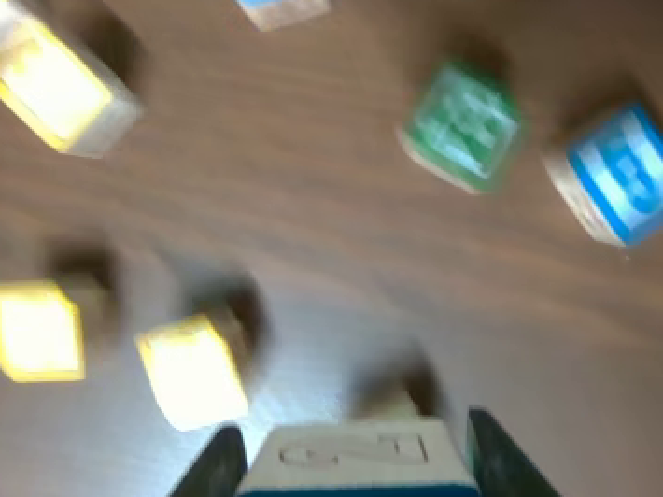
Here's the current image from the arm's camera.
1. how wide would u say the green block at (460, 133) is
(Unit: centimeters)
3.4 centimeters.
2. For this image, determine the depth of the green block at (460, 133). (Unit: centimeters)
20.6 centimeters.
